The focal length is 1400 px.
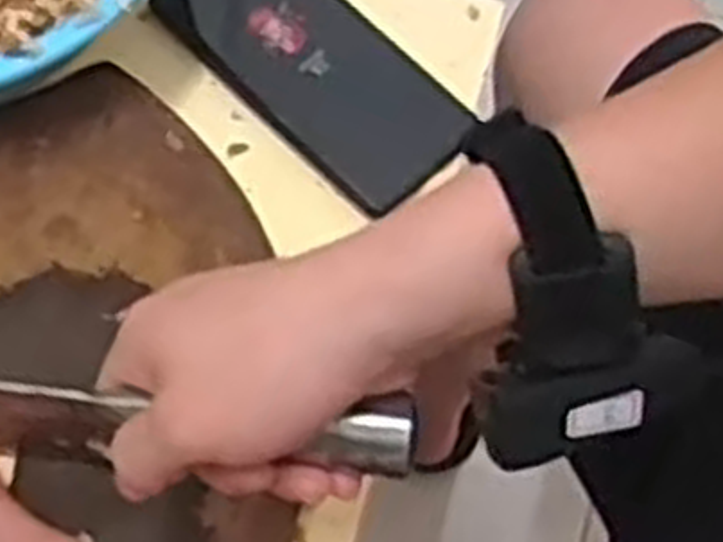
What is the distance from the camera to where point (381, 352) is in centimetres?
40.9

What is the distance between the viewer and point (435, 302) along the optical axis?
1.325 feet

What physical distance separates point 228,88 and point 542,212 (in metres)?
0.288

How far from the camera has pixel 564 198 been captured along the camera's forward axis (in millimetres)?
411

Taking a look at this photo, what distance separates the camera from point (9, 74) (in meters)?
0.545

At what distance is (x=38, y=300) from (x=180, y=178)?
82 mm

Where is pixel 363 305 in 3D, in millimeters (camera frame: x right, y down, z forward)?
(0, 10, 401)

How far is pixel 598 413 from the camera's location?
445 mm

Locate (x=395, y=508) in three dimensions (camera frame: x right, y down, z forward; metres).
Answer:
(0.024, 0.178, 1.064)

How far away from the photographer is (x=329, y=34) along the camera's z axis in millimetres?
679

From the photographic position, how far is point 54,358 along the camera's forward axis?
0.574 m

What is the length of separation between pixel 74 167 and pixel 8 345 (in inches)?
3.34

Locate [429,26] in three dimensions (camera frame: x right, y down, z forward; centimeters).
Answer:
(3.3, -12.2, 69.6)

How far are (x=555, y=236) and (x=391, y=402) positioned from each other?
0.244ft

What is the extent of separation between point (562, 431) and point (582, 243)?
2.76 inches

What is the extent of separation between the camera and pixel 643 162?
0.416 metres

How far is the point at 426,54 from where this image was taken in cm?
69.1
